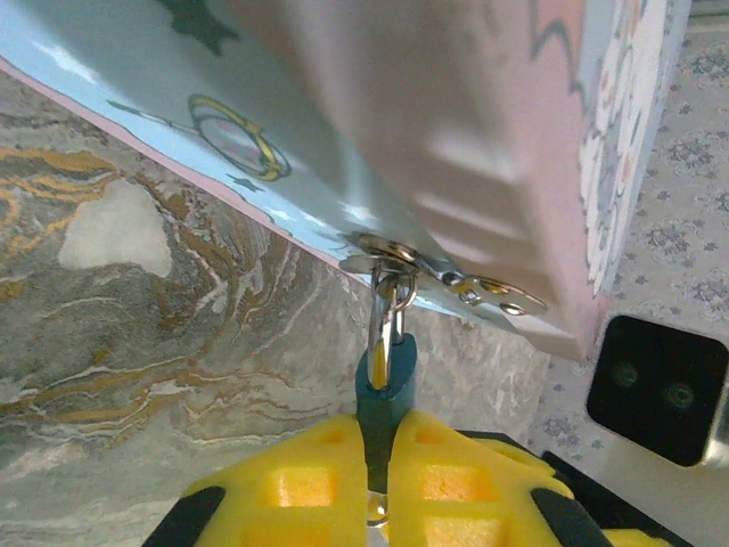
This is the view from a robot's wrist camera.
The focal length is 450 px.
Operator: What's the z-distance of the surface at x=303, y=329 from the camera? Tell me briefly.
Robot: About 0.139 meters.
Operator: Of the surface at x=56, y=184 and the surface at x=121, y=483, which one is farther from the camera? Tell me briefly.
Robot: the surface at x=121, y=483
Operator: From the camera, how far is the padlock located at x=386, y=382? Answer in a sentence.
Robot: The camera is 0.086 meters from the padlock located at x=386, y=382.
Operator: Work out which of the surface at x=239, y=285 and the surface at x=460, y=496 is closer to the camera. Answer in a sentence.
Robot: That would be the surface at x=460, y=496.
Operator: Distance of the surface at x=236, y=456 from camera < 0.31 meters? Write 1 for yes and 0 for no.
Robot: 1
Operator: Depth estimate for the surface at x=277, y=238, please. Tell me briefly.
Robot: Somewhere near 0.120 meters.
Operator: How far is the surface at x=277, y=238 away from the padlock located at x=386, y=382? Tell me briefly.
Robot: About 0.053 meters apart.
